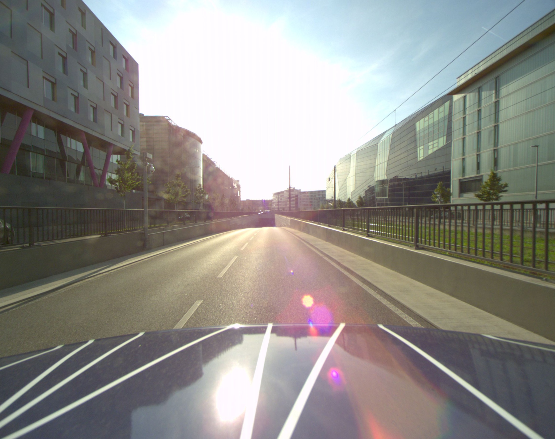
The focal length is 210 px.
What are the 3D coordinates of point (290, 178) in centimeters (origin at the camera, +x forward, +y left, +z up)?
(3903, -227, 737)

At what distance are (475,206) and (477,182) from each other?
3.96 meters

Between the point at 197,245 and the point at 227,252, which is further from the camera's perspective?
the point at 197,245

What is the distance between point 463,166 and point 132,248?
5049cm

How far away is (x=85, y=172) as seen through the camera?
1126 inches

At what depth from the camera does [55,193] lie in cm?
2239

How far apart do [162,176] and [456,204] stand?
2360 inches

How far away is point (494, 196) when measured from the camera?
28.4 metres

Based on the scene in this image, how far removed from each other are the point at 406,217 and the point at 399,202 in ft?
198

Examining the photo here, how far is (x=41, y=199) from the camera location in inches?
826

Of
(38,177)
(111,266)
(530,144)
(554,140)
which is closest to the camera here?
(111,266)

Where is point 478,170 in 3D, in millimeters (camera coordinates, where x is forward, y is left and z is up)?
(36393, -33077, 8073)

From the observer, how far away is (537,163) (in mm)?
28711

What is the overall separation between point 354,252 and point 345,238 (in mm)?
1065

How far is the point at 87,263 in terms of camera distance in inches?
265

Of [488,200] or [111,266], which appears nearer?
[111,266]

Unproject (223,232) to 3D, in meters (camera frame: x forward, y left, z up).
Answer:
(24.00, 6.21, -1.51)

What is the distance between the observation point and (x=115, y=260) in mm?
7925

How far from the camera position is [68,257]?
603 cm

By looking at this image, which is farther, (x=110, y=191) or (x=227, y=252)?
(x=110, y=191)

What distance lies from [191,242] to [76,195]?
21.7m

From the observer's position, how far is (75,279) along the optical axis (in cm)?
585

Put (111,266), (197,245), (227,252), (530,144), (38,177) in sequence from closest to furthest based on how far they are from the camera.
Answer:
(111,266)
(227,252)
(197,245)
(38,177)
(530,144)
